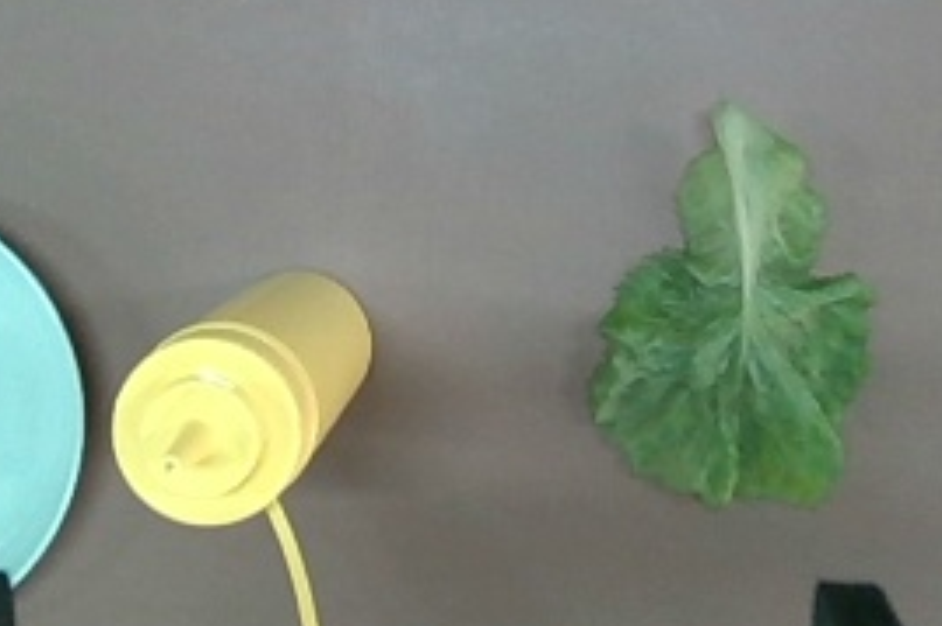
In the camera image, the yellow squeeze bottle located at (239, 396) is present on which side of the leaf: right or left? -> Left
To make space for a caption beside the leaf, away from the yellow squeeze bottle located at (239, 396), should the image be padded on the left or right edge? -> Right
